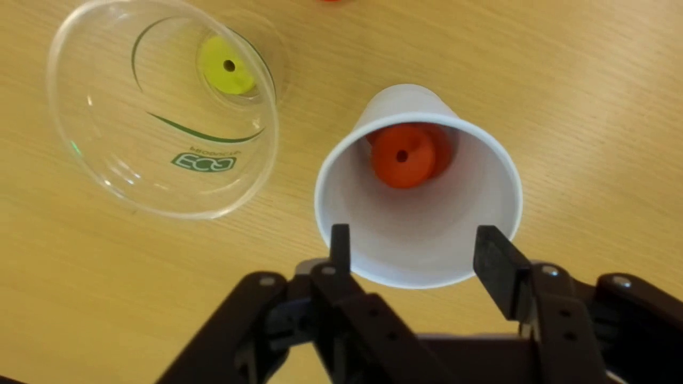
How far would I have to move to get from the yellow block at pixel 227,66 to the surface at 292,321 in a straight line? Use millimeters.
It's about 187mm.
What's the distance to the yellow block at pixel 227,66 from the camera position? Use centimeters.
The yellow block at pixel 227,66 sits about 24.7cm away.
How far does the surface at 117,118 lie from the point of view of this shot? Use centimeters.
It's about 18.8cm away.
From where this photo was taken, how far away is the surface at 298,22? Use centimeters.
Approximately 23.9cm.
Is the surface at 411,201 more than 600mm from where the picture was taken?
no
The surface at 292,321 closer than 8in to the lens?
yes
